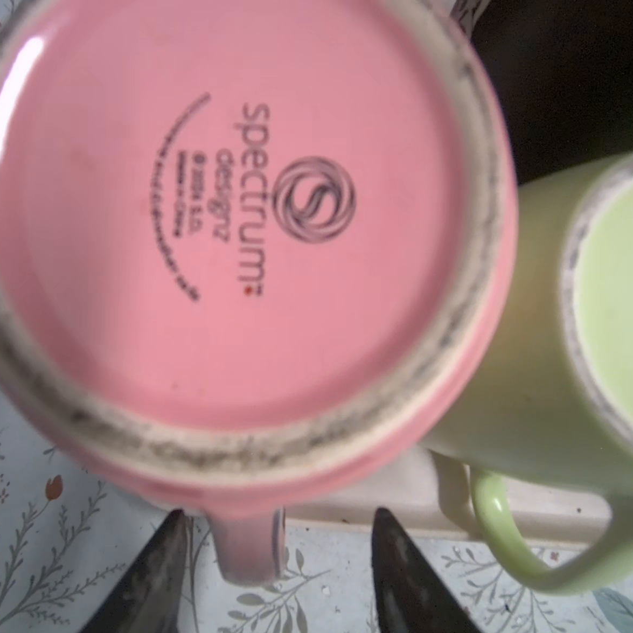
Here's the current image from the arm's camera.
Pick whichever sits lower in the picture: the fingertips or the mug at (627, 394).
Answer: the fingertips
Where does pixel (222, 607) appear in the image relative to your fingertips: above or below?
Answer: below
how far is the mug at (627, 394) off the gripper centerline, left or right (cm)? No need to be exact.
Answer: right 6
